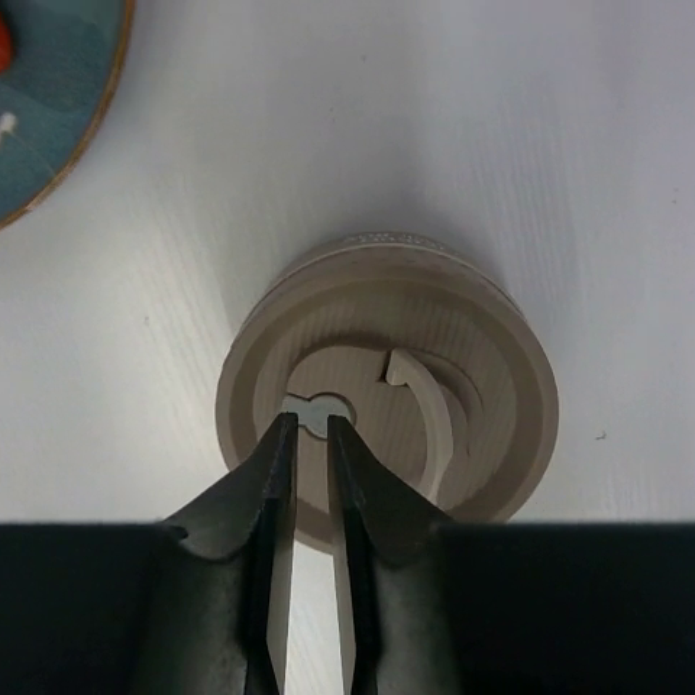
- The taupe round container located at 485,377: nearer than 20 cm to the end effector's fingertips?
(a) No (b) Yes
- (b)
